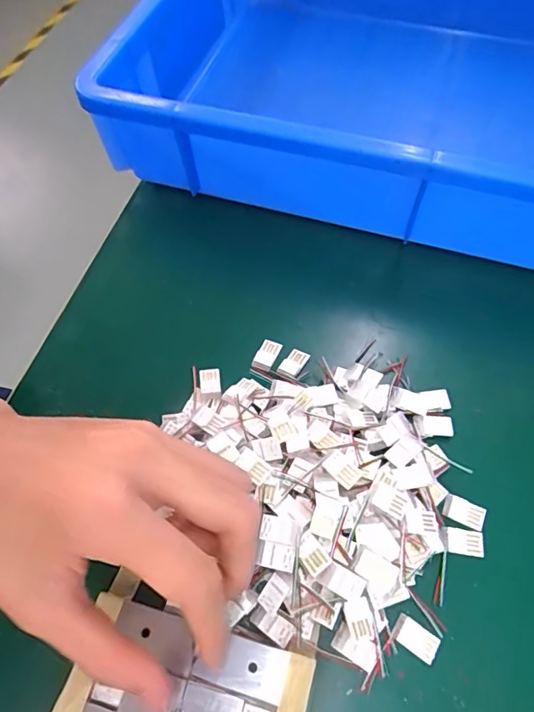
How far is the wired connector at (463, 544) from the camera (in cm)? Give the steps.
Edges: (442, 538), (484, 545)
Physical span ≈ 2.1 cm
Span in the image = sqrt((484 - 442)^2 + (545 - 538)^2) = 43 px
Focal length ≈ 490 px
Depth = focal length * physical span / span in the image = 490 * 2.1 / 43 = 23.9 cm
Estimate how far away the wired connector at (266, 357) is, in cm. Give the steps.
Edges: (273, 341), (258, 369)
Physical span ≈ 1.9 cm
Span in the image = sqrt((273 - 258)^2 + (369 - 341)^2) = 32 px
Depth = focal length * physical span / span in the image = 490 * 1.9 / 32 = 29.1 cm
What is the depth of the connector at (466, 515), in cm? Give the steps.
Edges: (443, 504), (484, 520)
Physical span ≈ 2.2 cm
Span in the image = sqrt((484 - 443)^2 + (520 - 504)^2) = 44 px
Depth = focal length * physical span / span in the image = 490 * 2.2 / 44 = 24.5 cm
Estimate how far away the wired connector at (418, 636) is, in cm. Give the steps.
Edges: (395, 623), (436, 654)
Physical span ≈ 2.3 cm
Span in the image = sqrt((436 - 395)^2 + (654 - 623)^2) = 51 px
Depth = focal length * physical span / span in the image = 490 * 2.3 / 51 = 22.1 cm
